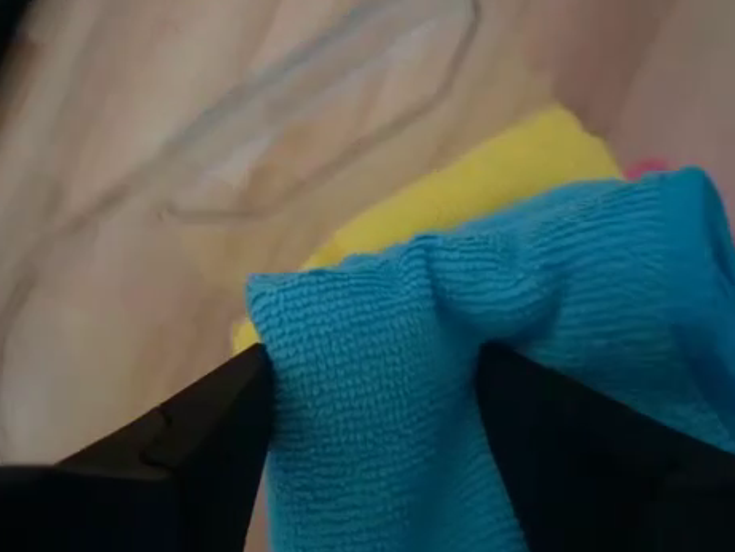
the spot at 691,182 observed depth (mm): 93
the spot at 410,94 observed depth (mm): 199
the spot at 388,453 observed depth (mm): 99
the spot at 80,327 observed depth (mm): 213
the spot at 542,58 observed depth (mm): 191
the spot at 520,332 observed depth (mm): 99
